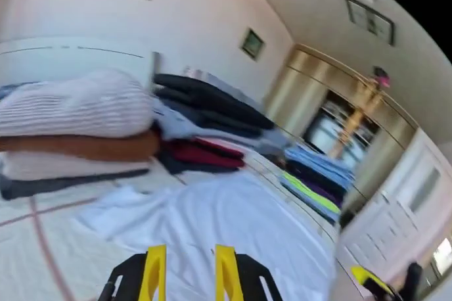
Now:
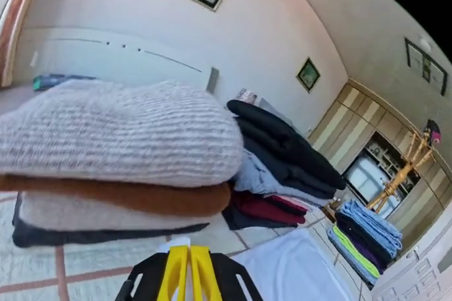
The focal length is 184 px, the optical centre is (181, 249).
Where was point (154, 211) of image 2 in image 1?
[96, 157]
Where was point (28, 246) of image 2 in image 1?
[9, 199]
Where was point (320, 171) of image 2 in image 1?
[237, 112]
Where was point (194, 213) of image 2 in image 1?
[129, 158]
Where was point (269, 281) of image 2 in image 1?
[207, 205]
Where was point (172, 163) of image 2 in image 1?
[99, 118]
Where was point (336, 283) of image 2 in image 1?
[286, 212]
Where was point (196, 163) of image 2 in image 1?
[116, 116]
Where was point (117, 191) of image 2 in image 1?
[67, 144]
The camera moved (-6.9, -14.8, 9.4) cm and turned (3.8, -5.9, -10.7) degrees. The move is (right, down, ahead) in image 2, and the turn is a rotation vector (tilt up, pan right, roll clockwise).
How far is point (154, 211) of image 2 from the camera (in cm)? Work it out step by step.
Same point in image 1: (96, 157)
Lens distortion: too large to triangulate
Estimated depth ≈ 29.5 cm
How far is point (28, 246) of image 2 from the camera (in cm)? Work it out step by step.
Same point in image 1: (9, 199)
Lens distortion: too large to triangulate
Estimated depth ≈ 23.9 cm
